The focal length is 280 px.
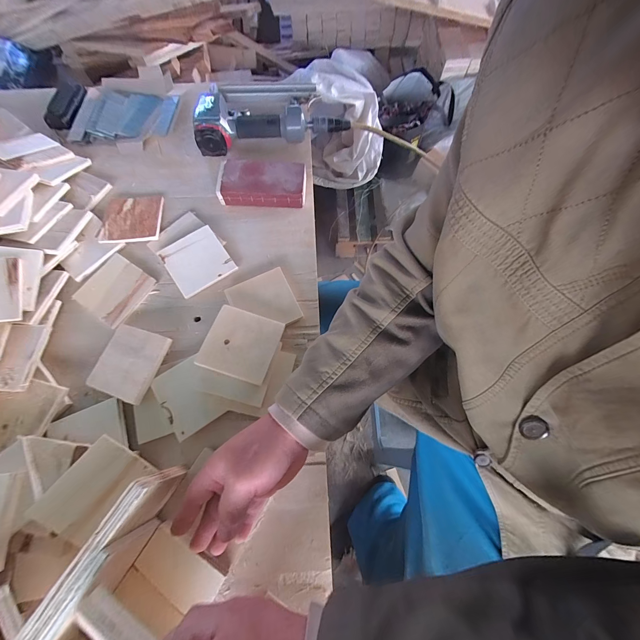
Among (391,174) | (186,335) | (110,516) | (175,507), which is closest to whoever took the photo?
(110,516)

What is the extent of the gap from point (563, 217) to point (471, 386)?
0.145 metres

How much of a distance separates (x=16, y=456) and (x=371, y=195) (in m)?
1.217

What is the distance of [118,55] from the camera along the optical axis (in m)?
0.833

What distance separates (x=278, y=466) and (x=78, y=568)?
0.185 m

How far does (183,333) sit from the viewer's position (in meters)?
0.429

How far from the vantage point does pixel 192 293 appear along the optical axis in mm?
442

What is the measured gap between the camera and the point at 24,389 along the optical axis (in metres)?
0.374

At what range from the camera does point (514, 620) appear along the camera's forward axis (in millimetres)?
206

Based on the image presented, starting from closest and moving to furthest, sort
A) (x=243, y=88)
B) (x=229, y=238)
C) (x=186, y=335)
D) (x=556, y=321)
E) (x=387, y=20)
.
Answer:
(x=556, y=321)
(x=186, y=335)
(x=229, y=238)
(x=243, y=88)
(x=387, y=20)

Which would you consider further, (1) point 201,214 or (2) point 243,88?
(2) point 243,88

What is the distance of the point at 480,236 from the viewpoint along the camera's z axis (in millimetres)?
202

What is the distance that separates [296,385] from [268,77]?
1298 millimetres

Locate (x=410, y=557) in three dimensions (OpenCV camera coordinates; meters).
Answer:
(0.138, 0.359, 0.429)

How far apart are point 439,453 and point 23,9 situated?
1727 mm

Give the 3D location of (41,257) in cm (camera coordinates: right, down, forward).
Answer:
(-41.7, -9.3, 42.4)

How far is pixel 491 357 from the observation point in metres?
0.240

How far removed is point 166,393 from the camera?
379 mm

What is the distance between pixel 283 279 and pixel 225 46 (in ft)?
3.594

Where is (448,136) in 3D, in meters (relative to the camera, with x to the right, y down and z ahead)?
(0.486, -0.694, 1.071)

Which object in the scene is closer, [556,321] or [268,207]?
[556,321]

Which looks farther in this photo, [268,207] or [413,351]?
[268,207]

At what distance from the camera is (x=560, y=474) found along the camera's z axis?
250 mm
